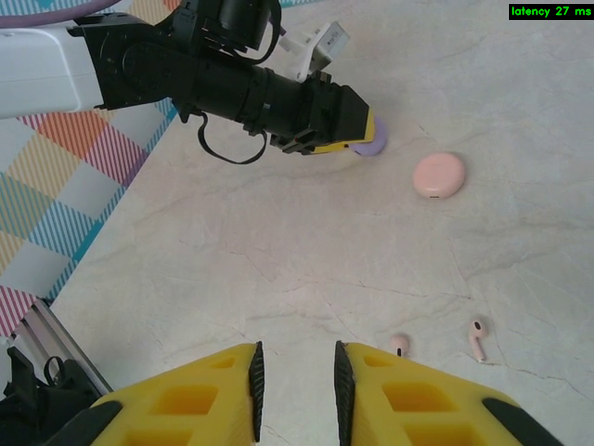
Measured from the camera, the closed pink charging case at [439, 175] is 13.9 inches away.
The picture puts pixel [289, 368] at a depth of 14.3 inches.
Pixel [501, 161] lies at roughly 13.7 inches from the camera.
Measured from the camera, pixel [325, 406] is 12.9 inches away.
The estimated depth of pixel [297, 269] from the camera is 16.2 inches.
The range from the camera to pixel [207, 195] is 22.0 inches.
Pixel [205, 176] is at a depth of 23.1 inches.
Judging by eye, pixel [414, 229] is 14.3 inches from the camera.
